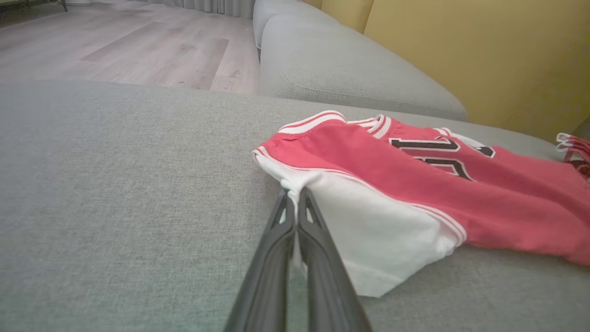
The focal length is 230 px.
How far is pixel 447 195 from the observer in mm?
171

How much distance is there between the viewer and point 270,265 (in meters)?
0.07

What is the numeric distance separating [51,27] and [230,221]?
95.97 inches

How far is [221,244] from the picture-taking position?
0.14 m

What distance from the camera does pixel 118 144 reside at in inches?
7.48

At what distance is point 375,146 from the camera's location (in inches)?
6.99

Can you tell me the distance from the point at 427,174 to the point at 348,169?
0.06m

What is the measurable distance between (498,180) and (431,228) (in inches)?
5.02

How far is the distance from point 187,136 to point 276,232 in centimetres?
17.6

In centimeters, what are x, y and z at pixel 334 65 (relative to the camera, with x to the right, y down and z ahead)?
(10.2, -28.4, 57.7)

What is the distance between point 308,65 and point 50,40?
6.027 ft

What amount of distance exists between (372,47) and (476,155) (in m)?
0.83

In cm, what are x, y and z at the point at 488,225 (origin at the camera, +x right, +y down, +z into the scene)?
(14.4, 3.7, 16.2)

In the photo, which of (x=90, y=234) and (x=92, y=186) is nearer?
(x=90, y=234)

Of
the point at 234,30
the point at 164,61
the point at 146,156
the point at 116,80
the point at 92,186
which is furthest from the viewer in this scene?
the point at 234,30

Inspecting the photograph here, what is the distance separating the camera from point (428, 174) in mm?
172

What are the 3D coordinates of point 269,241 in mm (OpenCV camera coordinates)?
(-8, 21, 73)

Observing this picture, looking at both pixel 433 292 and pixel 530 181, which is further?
pixel 530 181

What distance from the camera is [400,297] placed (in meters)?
0.13

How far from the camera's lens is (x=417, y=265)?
0.13m

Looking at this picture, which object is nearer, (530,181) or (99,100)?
(530,181)

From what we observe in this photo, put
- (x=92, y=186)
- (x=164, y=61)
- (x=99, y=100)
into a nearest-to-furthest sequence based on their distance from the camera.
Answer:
(x=92, y=186) < (x=99, y=100) < (x=164, y=61)

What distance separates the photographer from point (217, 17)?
8.876 ft
